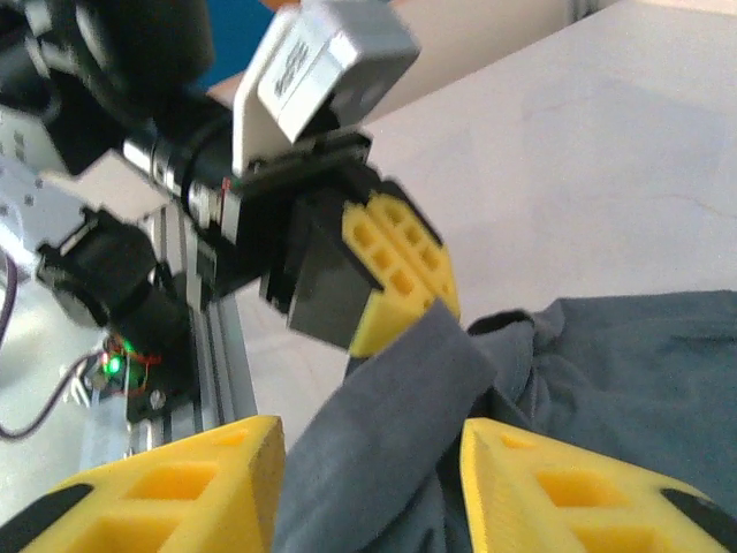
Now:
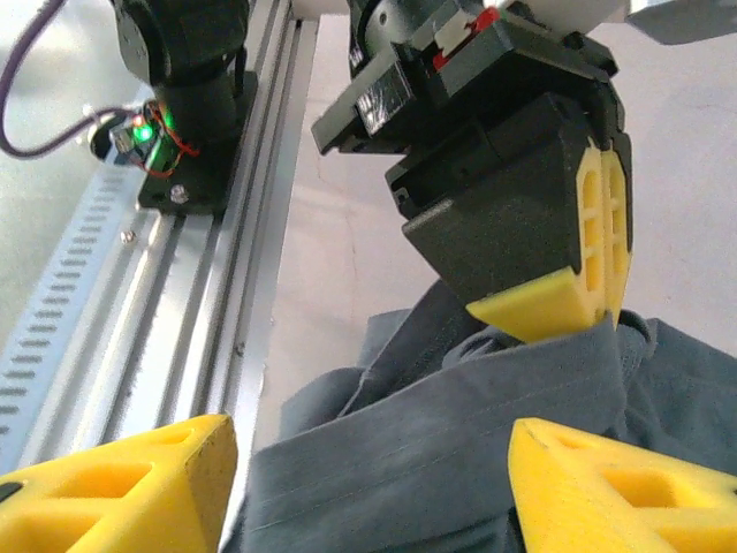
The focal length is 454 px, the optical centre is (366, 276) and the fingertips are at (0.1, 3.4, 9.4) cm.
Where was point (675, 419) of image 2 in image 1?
[603, 370]
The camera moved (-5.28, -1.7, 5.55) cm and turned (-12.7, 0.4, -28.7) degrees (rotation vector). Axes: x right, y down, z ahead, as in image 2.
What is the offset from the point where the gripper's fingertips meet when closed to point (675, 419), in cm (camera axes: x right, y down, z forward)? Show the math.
Match in image 1: (603, 370)
Lens distortion: small
Corrected for the turn = (603, 370) rotated by (12.7, -0.4, 28.7) degrees = (542, 368)
Shift in x = 542 − 675 = -133 px
Pixels from centre = 542 − 366 = 176 px
Depth = (focal length × move right − pixels from centre × move ahead) ÷ shift = (454 × (-5.28) − 176 × 5.55) ÷ (-133) = (-2397.12 − 976.8) ÷ (-133) = -3373.92 ÷ (-133) = 25.4 cm
Right of the camera ≈ 17.5 cm
Down from the camera ≈ 8.1 cm
Offset = (right, down, depth) − fingertips = (17.5, 8.1, 25.4) − (0.1, 3.4, 9.4) = (17.4, 4.7, 16.0) cm
Would the fingertips close on that exact spot? no
